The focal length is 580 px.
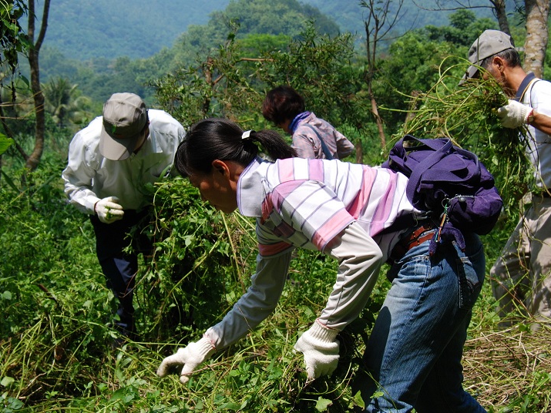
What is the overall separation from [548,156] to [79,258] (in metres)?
3.32

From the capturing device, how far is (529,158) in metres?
3.12

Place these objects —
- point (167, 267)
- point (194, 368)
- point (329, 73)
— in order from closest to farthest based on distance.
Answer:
point (194, 368)
point (167, 267)
point (329, 73)

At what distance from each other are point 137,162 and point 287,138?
519 cm

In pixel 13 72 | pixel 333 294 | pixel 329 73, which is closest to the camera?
pixel 333 294

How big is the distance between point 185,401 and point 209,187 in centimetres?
97

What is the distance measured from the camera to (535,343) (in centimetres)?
294

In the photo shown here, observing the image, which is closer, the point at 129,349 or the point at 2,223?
the point at 129,349

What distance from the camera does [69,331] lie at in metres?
2.76

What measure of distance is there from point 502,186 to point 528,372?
95 cm

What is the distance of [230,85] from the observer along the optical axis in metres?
5.62

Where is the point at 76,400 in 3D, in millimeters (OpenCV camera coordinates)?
(-887, 865, 2611)

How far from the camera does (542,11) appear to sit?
4.78m

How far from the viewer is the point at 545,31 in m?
4.69

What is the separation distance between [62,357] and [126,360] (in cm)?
30

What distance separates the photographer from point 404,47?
84.0 ft

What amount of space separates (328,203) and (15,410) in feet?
5.64

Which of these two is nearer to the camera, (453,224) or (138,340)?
(453,224)

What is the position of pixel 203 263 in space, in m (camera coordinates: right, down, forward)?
(-0.37, 0.30, 3.02)

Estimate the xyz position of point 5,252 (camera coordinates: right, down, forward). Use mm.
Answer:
(-1637, 277, 3545)

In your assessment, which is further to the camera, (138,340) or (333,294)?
(138,340)

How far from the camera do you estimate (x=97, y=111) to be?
182ft

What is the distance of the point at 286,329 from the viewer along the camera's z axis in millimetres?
2474
